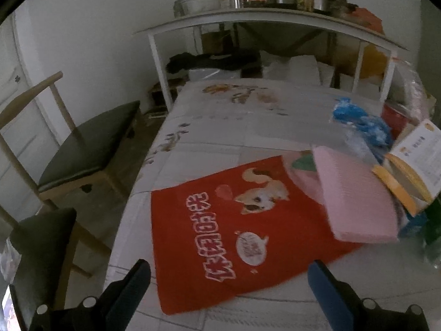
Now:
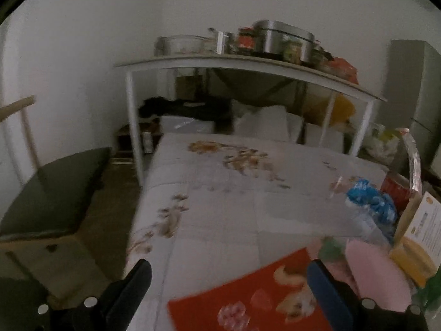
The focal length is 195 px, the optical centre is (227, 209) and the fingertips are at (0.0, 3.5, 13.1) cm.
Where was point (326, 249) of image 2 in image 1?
[302, 160]
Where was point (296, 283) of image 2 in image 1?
[260, 181]
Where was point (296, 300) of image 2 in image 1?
[257, 194]
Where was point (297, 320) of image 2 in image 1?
[254, 212]
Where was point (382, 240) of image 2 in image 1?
[372, 162]
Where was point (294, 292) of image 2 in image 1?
[256, 188]
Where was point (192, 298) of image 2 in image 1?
[170, 188]
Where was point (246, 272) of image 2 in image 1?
[219, 170]
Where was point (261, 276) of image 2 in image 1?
[230, 173]
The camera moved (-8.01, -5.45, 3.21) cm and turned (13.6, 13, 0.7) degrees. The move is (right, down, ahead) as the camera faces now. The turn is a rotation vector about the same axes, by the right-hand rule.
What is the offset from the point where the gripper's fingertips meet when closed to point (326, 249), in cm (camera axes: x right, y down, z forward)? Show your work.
Same point in image 1: (302, 160)
Lens distortion: too large to triangulate
Depth by eye ~ 21.1 cm
Right of the camera ~ 12.0 cm
Down from the camera ~ 4.9 cm
From the fingertips = (right, down, depth) - fingertips = (12.0, 4.9, 21.1) - (0.0, 3.5, 13.1) = (12.0, 1.4, 8.0) cm
Would closing now pinch that exact spot? no
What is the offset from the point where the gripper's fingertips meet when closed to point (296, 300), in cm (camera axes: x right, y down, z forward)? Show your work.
Same point in image 1: (257, 194)
Lens distortion: too large to triangulate
Depth by eye ~ 16.3 cm
Right of the camera ~ 6.6 cm
Down from the camera ~ 8.7 cm
From the fingertips = (right, down, depth) - fingertips = (6.6, 8.7, 16.3) - (0.0, 3.5, 13.1) = (6.6, 5.2, 3.2) cm
Would closing now pinch that exact spot? no
